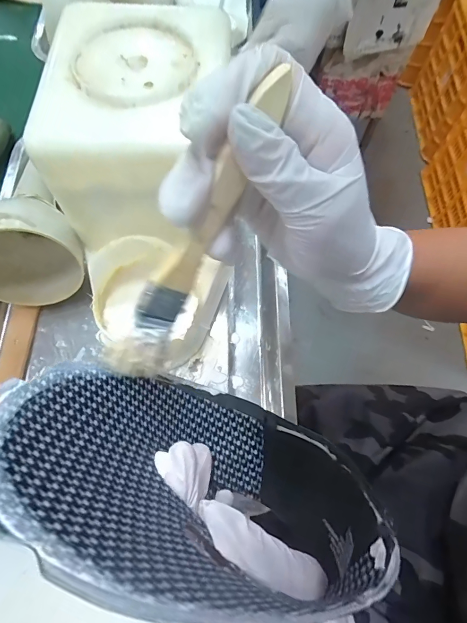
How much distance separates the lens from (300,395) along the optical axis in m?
0.446

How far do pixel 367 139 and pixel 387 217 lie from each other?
12.81 inches

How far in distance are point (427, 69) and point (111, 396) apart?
156.9 centimetres

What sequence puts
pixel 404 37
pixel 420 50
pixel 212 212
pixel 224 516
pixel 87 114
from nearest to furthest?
pixel 212 212, pixel 224 516, pixel 87 114, pixel 404 37, pixel 420 50

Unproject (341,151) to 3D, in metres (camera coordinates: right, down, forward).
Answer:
(0.047, -0.069, 0.157)

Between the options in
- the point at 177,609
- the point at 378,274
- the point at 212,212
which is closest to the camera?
the point at 177,609

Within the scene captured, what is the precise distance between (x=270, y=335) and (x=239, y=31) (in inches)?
16.61

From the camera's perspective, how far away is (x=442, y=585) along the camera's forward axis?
11.51 inches

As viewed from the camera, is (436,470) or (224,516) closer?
(224,516)

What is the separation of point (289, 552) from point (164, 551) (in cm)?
9.0

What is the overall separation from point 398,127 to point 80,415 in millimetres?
1509

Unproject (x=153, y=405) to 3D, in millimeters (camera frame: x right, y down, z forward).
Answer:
(-43, 51, 196)

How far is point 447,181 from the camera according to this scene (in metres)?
1.167

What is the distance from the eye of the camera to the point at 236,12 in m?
0.487

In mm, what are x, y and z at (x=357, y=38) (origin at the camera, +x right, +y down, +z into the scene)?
(275, -608, 806)

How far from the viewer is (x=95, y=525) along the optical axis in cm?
10.9

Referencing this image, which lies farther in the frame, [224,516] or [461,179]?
[461,179]

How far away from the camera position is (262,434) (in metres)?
0.227

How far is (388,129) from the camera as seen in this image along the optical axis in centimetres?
127.2

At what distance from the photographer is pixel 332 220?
0.158 metres

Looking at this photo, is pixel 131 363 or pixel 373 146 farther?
pixel 373 146

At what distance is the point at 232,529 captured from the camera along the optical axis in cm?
17.4

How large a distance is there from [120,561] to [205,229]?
0.122 meters
